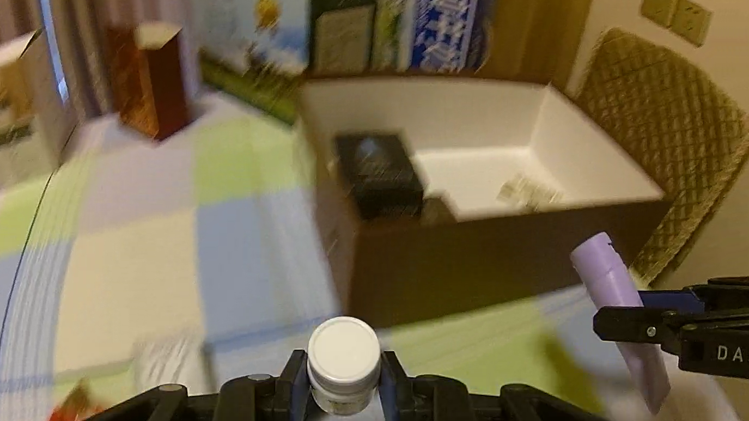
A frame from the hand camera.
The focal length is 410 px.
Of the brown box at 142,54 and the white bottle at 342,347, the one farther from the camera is the brown box.
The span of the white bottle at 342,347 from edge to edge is 23 mm.
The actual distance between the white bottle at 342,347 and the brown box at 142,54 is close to 453 mm.
